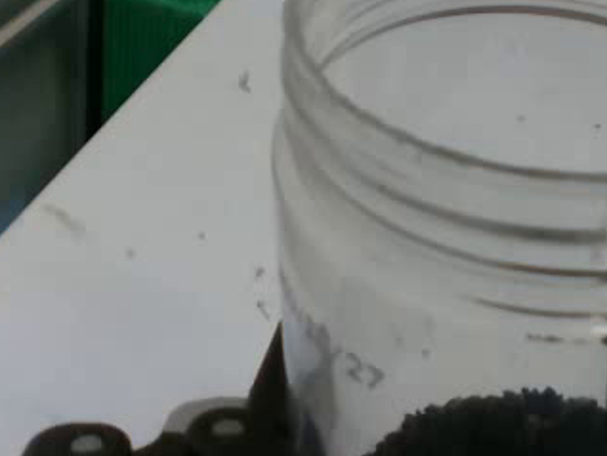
**Estimate the distance between the camera and pixel (x=174, y=321).**
I'd estimate 39.3 cm.

**How far back from the lens is pixel (x=230, y=376)?**
37.5 cm, roughly.

**How far away from the viewer does pixel (x=58, y=279) sit?**
Its depth is about 40.2 cm.

**Kindly provide the distance between pixel (x=8, y=266) and pixel (x=174, y=321).**
Around 6.4 cm, point to point.

**Next, the distance between pixel (x=230, y=376) and pixel (x=121, y=176).**
Looks like 11.6 cm.

**From the camera's point of view, is pixel (x=254, y=292) more than 20 cm away? Answer yes or no.**
yes

